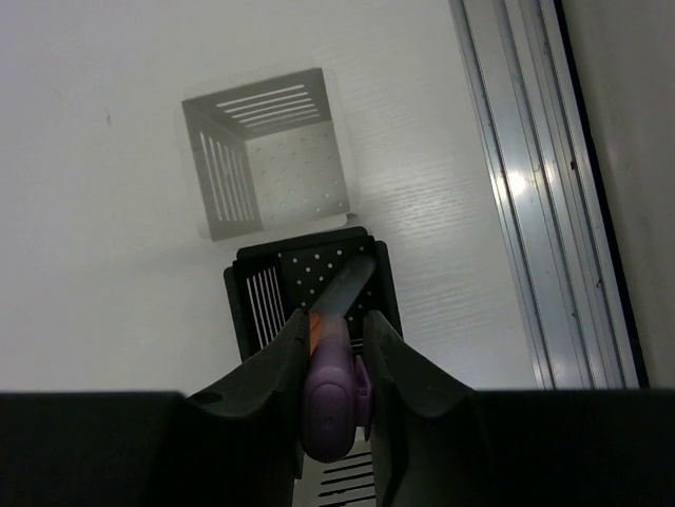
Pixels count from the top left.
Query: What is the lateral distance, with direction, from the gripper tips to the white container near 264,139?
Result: Approximately 0.056 m to the left.
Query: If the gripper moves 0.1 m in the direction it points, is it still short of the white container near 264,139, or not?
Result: yes
